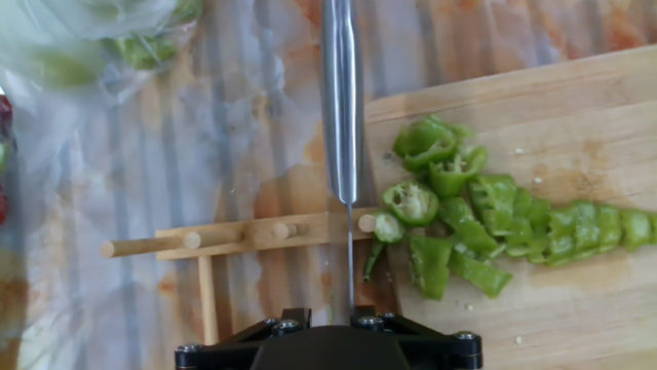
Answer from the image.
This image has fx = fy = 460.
The estimated depth of the spot at pixel [600, 301] from the camera is 309 mm.
Looking through the camera, the spot at pixel [484, 72] is about 342 mm away.
The camera depth at the spot at pixel [622, 65] is 321 mm.
Seen from the camera, the spot at pixel [587, 338] lies at a depth of 308 mm.
From where the picture was taken, the spot at pixel [185, 93] is about 351 mm away.
A string stretched from the spot at pixel [622, 65] to the spot at pixel [617, 279] would measure 146 mm.
The spot at pixel [617, 279] is at a depth of 310 mm.
